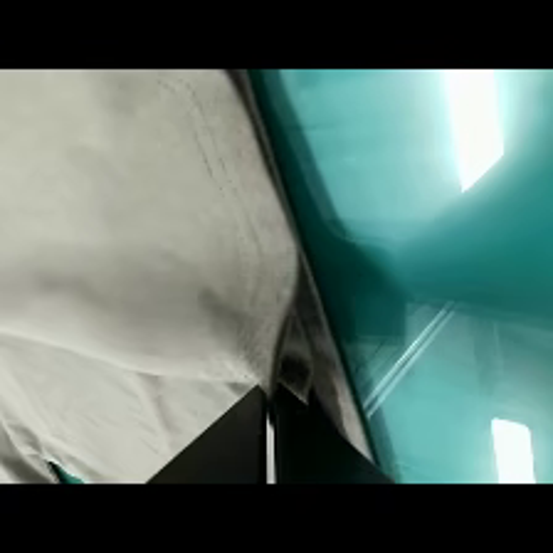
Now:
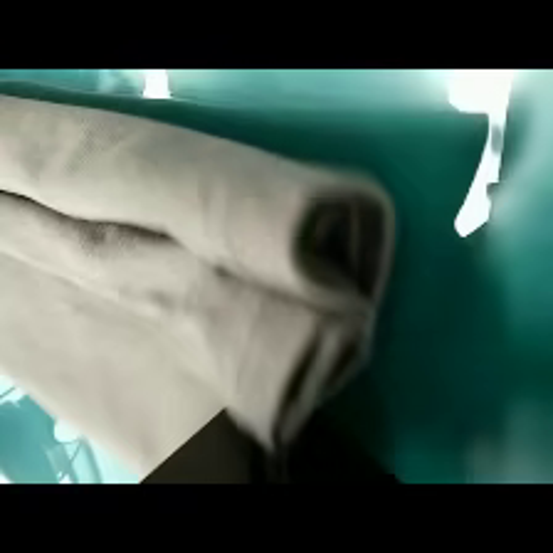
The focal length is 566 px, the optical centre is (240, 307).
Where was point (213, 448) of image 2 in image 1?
on the gripper
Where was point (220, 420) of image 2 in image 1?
on the gripper
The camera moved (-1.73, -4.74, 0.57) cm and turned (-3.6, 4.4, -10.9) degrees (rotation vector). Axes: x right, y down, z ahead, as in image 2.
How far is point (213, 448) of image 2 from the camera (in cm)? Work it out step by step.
In image 1: it moves with the camera, so can't triangulate
Depth: about 12.1 cm
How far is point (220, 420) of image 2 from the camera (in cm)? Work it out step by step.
In image 1: it moves with the camera, so can't triangulate
Depth: about 13.7 cm
